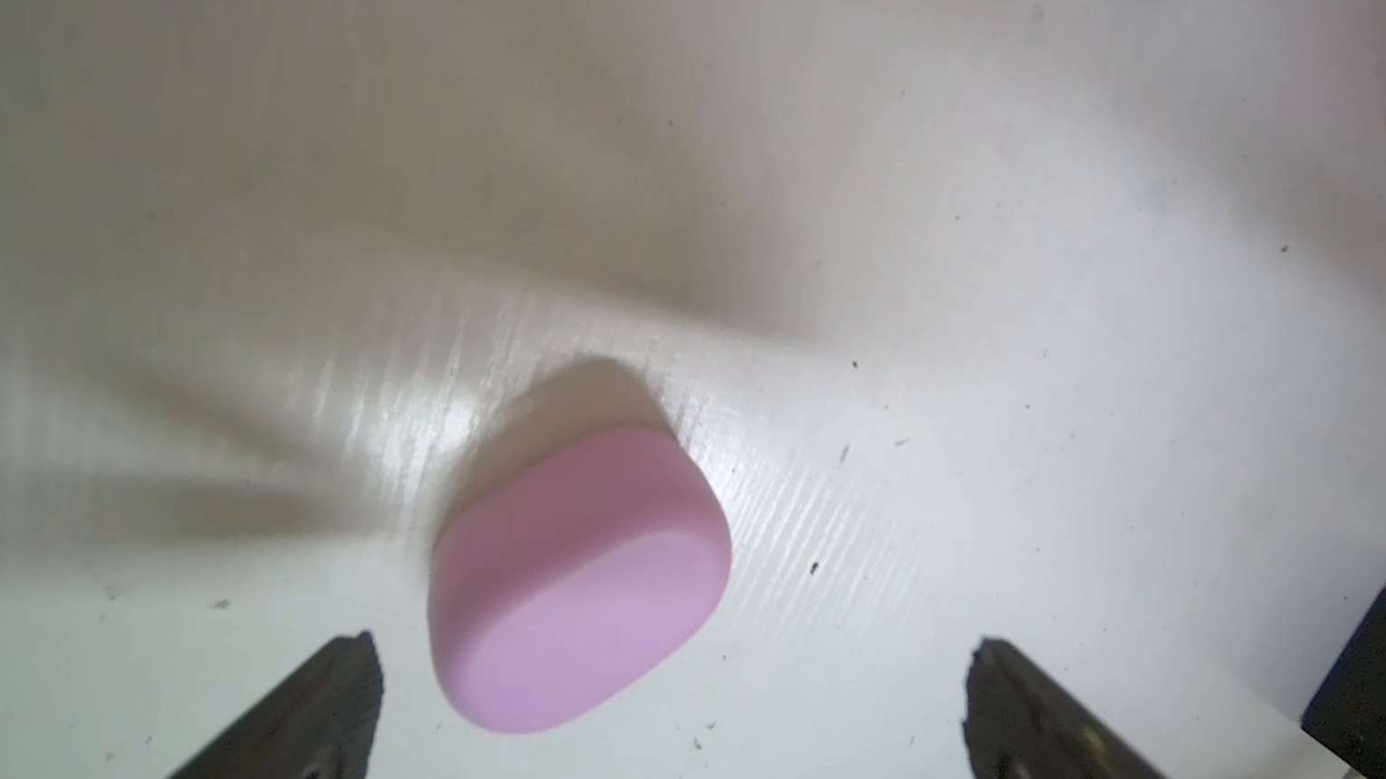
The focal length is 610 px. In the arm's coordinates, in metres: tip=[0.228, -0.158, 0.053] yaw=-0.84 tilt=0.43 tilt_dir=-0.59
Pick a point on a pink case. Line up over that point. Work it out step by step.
Pink case: at (579, 568)
Going straight down, the gripper lands at: (632, 590)
Offset right in the image ≈ -0.008 m
Offset up in the image ≈ 0.007 m
Image right, in the arm's axes = (cos(yaw), sin(yaw)) = (cos(-0.84), sin(-0.84)) = (0.667, -0.745)
Image up, in the arm's axes = (-sin(yaw), cos(yaw)) = (0.745, 0.667)
Move = offset right * image right + offset up * image up = -0.008 * (0.667, -0.745) + 0.007 * (0.745, 0.667) = (0.000, 0.011) m
New position = tip + move = (0.228, -0.158) + (0.000, 0.011) = (0.228, -0.147) m
Distance to move = sqrt(0.000^2 + 0.011^2) = 0.011 m
Lined up already (within 0.02 m)? 0.011 < 0.02, so yes
